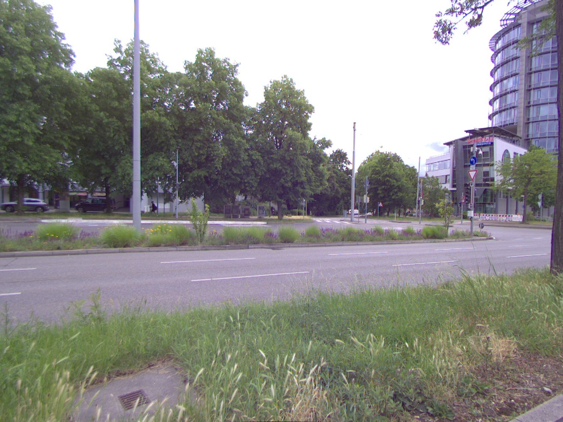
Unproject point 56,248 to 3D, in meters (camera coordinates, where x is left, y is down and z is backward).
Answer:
(7.45, 1.20, -11.46)

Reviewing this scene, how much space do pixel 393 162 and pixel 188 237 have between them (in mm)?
56037

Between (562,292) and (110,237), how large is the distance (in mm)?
12983

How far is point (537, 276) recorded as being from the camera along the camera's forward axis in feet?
19.1

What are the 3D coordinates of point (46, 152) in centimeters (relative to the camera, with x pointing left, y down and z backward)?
(1703, -407, -2517)

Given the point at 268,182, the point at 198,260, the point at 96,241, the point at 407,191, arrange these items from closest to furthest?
the point at 198,260, the point at 96,241, the point at 268,182, the point at 407,191

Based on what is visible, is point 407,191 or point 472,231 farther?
point 407,191

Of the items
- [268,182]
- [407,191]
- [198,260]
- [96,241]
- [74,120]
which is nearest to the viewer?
[198,260]

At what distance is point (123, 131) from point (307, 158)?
54.6 feet

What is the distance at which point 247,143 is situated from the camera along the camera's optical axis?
33.4 m

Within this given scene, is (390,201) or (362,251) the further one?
(390,201)

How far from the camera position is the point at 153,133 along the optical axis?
29.3 meters

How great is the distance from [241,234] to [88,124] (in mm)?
20060

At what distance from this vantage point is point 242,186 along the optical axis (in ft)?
124

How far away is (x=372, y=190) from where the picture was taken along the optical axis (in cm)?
6587

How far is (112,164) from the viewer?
31348 millimetres

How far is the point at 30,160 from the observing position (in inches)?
963

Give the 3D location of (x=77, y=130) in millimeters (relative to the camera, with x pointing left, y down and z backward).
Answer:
(16009, -6080, -27217)

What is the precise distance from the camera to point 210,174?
32043 mm

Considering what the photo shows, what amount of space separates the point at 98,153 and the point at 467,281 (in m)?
35.3

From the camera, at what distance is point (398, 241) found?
60.2 ft

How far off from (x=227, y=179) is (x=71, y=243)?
2063 centimetres

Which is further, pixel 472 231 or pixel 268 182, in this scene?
pixel 268 182
